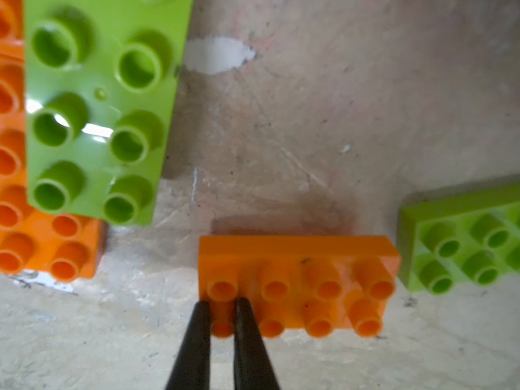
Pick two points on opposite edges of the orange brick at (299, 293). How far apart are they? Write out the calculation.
Actual size ~ 3.0 cm
Endpoints: (299, 236), (299, 328)
Apparent size = 328 - 236 = 92 px
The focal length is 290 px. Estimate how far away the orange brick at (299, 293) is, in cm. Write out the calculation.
Depth = focal length * actual size / apparent size = 290 * 3.0 / 92 = 9.5 cm
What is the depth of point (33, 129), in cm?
6.0
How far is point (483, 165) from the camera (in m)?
0.10
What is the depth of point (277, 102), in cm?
8.5
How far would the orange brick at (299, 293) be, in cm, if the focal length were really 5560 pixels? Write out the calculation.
Depth = focal length * actual size / apparent size = 5560 * 3.0 / 92 = 181.3 cm
